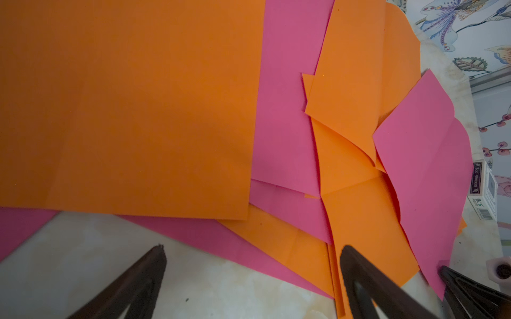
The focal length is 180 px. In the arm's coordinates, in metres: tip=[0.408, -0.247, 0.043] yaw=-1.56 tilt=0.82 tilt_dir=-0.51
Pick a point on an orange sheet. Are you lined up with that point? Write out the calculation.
Orange sheet: at (367, 221)
Spot straight below the gripper: (232, 244)
Gap right in the picture ≈ 0.141 m
Gap up in the picture ≈ 0.005 m
Picture right, in the arm's axes = (cos(yaw), sin(yaw)) = (cos(-1.56), sin(-1.56)) = (0.011, -1.000)
Picture up, in the arm's axes = (-sin(yaw), cos(yaw)) = (1.000, 0.011)
Move = gap right * picture right + gap up * picture up = 0.141 * (0.011, -1.000) + 0.005 * (1.000, 0.011) = (0.007, -0.141) m
New position = tip + move = (0.408, -0.247) + (0.007, -0.141) = (0.415, -0.388) m
Distance to move = sqrt(0.007^2 + (-0.141)^2) = 0.141 m
Lined up (within 0.02 m)? 0.141 >= 0.02, so no
